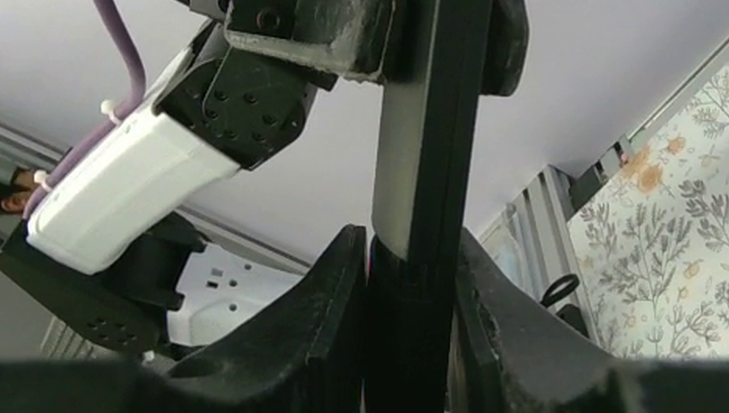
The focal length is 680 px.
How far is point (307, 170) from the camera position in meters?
0.805

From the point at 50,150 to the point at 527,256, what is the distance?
21.98 inches

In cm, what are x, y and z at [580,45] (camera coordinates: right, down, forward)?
(22.7, -16.8, 68.3)

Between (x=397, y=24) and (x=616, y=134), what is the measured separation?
700 millimetres

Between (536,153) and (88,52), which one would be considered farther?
(536,153)

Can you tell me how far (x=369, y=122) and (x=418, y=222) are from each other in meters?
0.658

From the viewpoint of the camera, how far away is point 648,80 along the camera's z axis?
2.297 feet

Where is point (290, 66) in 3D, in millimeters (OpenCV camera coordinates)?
(-30, -58, 279)

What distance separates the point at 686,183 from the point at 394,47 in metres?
0.526

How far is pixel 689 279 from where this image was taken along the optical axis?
0.511m

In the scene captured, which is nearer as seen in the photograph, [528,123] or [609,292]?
[609,292]

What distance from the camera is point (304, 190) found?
2.709 feet

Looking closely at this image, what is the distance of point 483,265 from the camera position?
0.369 feet

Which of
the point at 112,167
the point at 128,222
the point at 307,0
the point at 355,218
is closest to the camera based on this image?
the point at 307,0

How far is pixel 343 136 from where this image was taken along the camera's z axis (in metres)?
0.770

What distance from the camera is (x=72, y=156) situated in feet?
1.402

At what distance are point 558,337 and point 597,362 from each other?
11 mm

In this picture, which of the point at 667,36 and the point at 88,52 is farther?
the point at 88,52

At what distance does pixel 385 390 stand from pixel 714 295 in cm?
44.9

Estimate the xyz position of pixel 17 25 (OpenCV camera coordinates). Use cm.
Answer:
(-36.1, -18.9, 71.3)

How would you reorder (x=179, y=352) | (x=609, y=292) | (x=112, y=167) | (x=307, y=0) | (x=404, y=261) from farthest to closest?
1. (x=609, y=292)
2. (x=179, y=352)
3. (x=112, y=167)
4. (x=307, y=0)
5. (x=404, y=261)

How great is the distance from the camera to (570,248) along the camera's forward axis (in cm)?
66.8

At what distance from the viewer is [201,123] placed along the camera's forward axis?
32.0 cm
